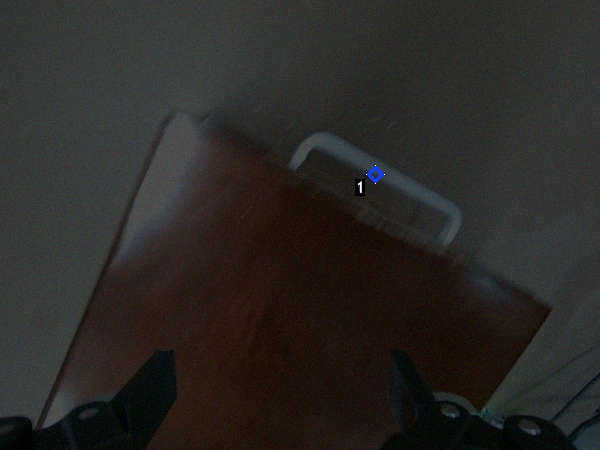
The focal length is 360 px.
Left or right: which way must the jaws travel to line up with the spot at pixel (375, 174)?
I'd say right.

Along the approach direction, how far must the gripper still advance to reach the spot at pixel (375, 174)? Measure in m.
Something like 0.312 metres.

